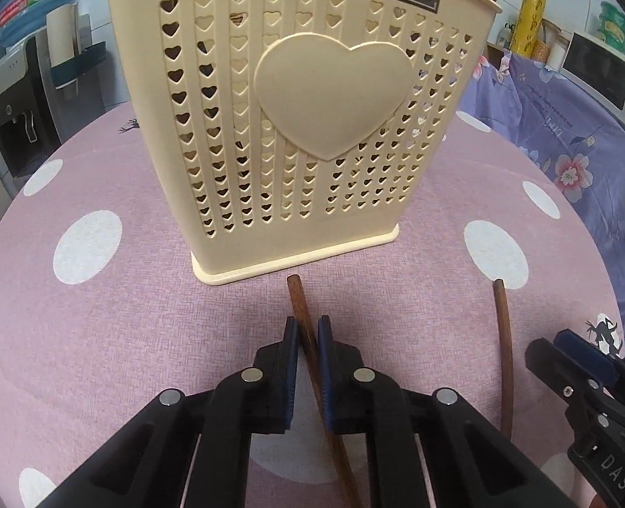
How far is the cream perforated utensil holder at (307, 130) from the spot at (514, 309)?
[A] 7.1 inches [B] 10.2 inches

[A] 7.1 inches

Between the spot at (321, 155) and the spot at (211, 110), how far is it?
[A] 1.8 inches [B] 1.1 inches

[A] 1.8 inches

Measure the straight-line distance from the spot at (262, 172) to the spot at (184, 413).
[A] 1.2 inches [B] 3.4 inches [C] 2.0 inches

[B] 3.4 inches

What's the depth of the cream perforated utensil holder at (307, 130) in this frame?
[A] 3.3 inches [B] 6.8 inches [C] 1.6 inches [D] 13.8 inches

[A] 3.3 inches

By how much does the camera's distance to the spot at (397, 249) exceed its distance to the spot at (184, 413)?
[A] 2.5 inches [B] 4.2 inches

[B] 4.2 inches

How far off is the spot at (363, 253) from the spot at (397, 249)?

1.0 inches

